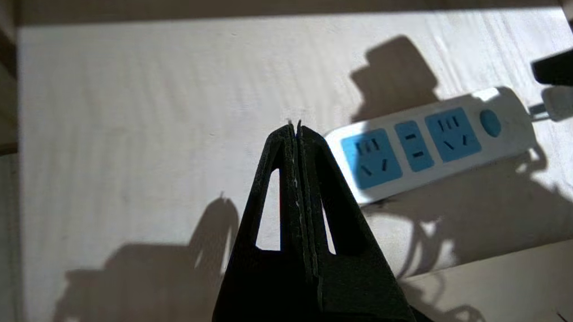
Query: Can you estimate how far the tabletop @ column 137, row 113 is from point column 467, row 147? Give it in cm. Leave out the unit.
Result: 23.0
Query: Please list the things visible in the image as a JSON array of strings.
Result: ["black gripper", "white power strip with blue socket panels", "power cord", "pale wood-like surface", "shadows"]
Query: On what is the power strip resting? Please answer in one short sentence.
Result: The power strip is resting on a pale, wood-like surface.
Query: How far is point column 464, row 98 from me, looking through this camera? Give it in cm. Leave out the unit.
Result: 27.8
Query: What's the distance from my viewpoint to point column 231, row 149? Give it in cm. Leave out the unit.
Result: 24.7
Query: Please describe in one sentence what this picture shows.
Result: A black gripper is positioned above a pale, wood-like surface on which a white power strip with blue socket panels lies, with dark shadows cast across the surface.
